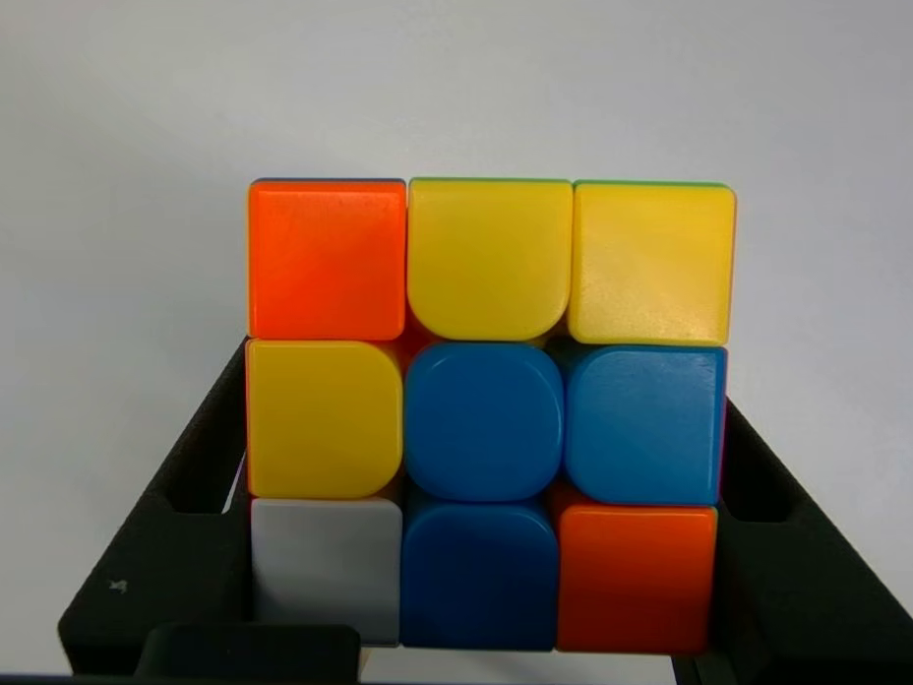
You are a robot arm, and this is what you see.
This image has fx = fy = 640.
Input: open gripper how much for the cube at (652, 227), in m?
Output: About 0.020 m
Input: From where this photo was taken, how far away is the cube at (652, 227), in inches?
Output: About 3.1 in
